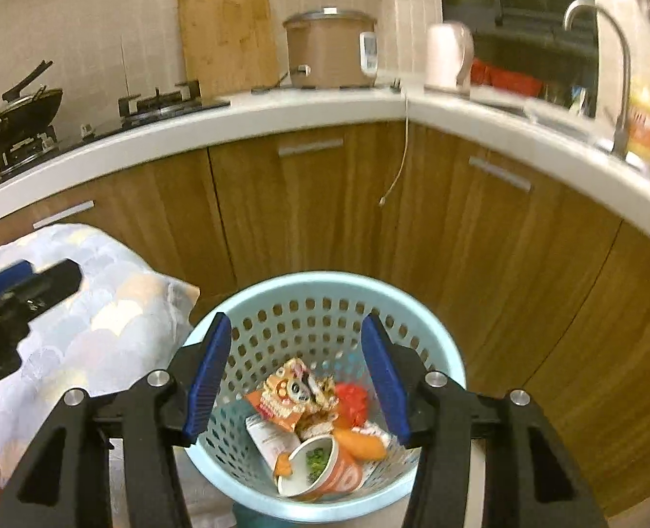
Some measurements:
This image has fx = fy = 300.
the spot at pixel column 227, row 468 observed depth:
19.7 centimetres.
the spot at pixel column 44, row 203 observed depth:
34.8 centimetres.
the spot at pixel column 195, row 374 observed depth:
7.9 centimetres.
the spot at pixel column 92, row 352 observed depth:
19.8 centimetres.
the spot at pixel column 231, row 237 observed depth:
59.4 centimetres.
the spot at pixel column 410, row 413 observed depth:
6.9 centimetres.
